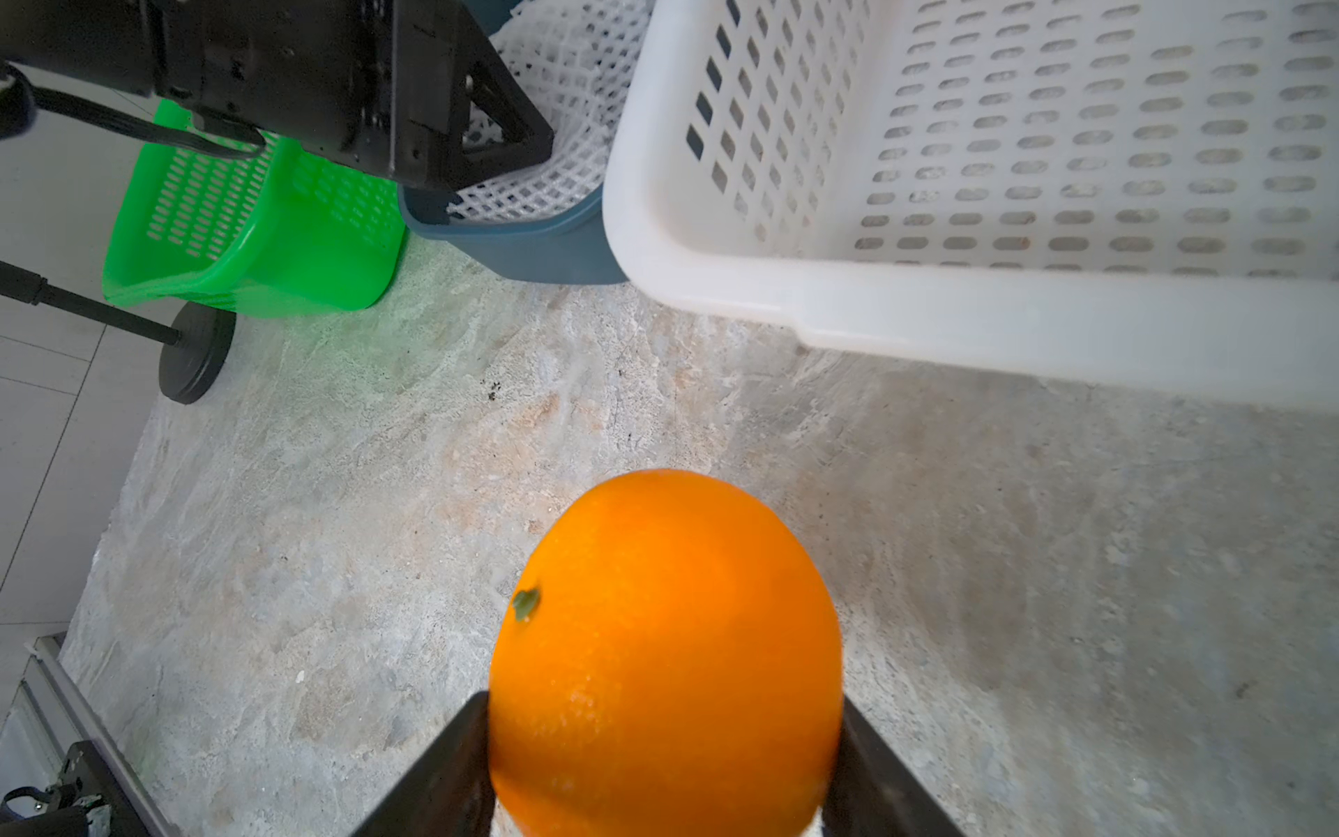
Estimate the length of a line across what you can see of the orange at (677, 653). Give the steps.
Actual size ≈ 6.0 cm
Endpoints: (494, 653), (840, 653)
Size in the image = 840 - 494 = 346 px
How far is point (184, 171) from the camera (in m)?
0.41
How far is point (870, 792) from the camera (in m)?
0.07
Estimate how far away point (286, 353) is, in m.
0.42
